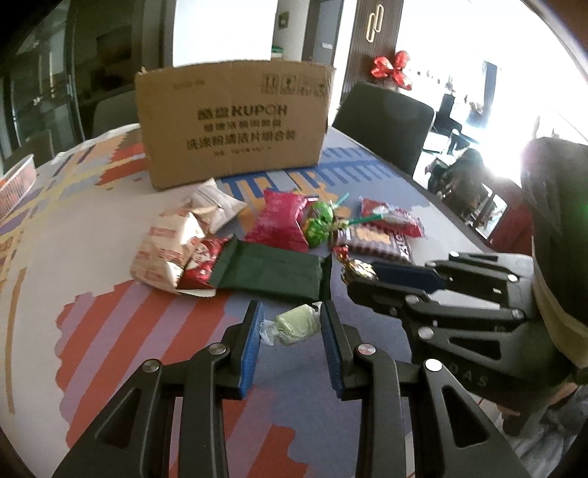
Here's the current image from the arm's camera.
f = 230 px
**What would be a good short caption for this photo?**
A gripper reaches for a small wrapped item on a table scattered with colourful packets.

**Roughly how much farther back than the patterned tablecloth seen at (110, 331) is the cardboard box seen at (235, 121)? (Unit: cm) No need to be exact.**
9 cm

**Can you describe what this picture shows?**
Black gripper fingers reach toward a small pale green item in clear wrapping, with a pile of colourful wrapped packets and a cardboard box behind it and another black mechanical gripper at the right.

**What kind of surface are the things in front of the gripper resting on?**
They are on a table with a colourful pattern of stripes in red, blue, yellow and white.

